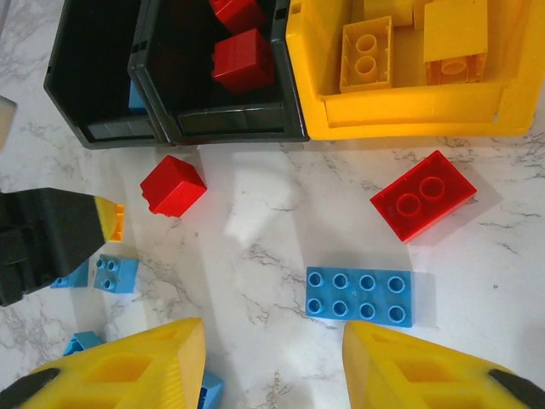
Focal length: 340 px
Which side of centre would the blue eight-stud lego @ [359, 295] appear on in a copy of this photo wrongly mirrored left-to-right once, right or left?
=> left
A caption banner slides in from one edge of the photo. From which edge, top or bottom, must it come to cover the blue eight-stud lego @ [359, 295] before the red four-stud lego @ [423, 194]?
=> bottom
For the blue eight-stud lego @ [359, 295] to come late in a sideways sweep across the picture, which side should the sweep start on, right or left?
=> left
